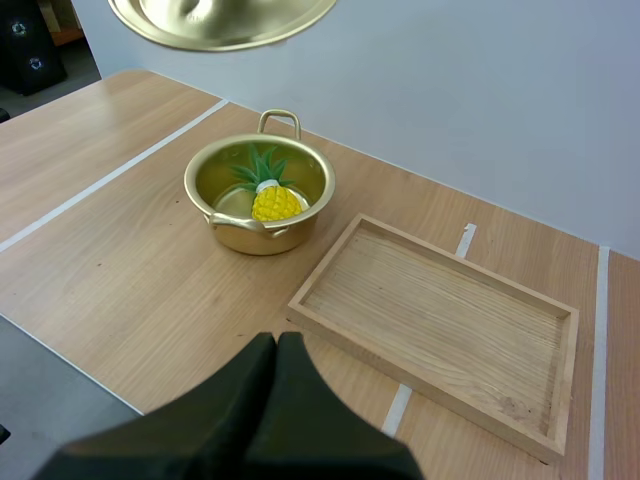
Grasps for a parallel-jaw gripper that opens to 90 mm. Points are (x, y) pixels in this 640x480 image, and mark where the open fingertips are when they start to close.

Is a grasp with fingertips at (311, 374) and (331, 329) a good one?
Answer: No

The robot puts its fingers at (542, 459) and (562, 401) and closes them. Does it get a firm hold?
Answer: No

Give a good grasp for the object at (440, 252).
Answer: [[403, 390], [415, 362]]

